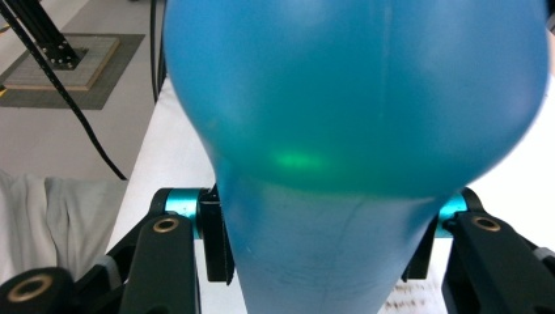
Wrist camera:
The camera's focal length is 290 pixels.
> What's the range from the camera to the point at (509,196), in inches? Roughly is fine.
10 in
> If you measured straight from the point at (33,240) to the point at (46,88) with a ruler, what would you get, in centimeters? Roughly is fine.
147 cm
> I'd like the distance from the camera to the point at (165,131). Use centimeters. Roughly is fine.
32 cm
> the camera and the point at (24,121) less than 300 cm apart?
yes
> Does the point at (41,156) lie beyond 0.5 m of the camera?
yes
